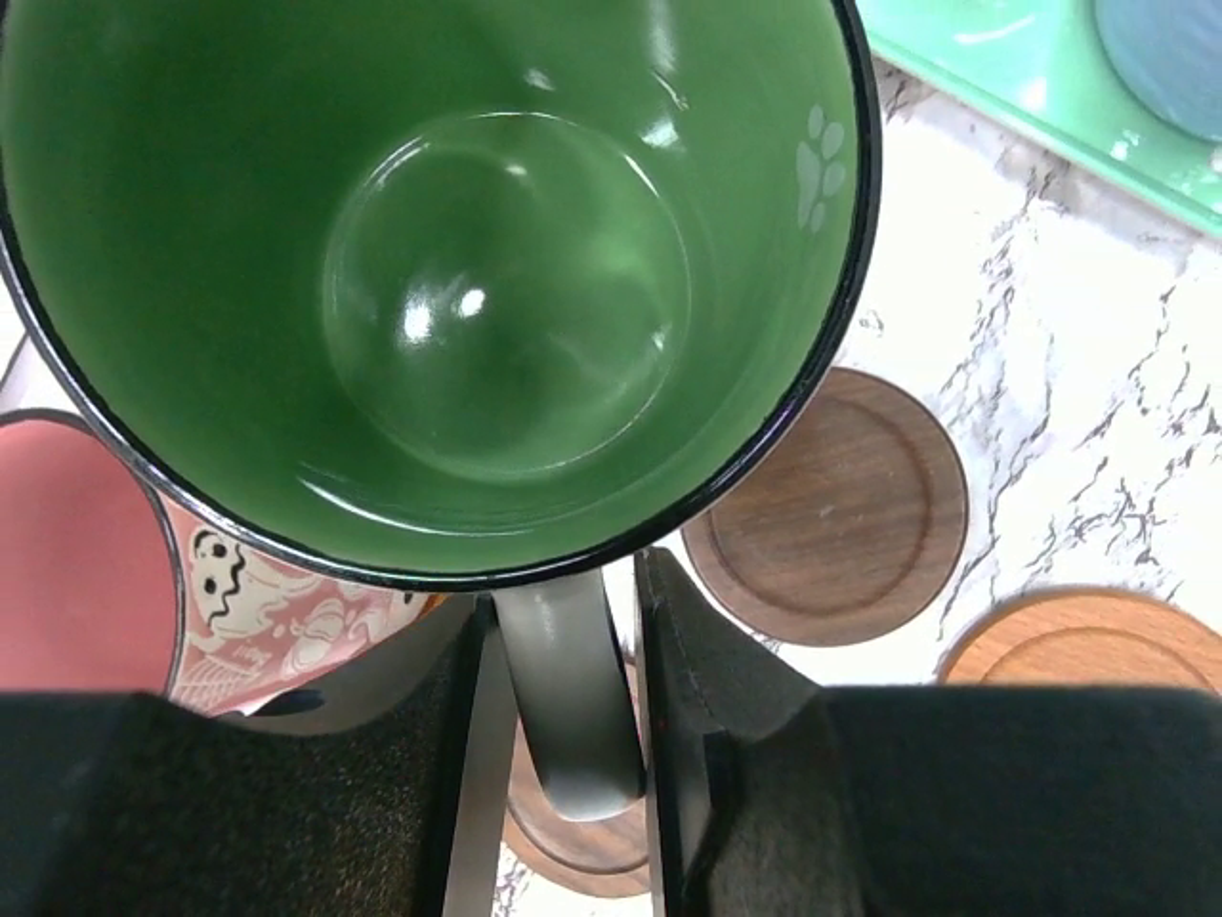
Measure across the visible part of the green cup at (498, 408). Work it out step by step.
Real size: about 8.2 cm
Edge pixels: (83, 408), (799, 408)
Apparent size = 799 - 83 = 716 px
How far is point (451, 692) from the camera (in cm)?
7.9
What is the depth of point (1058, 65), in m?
0.216
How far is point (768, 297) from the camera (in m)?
0.113
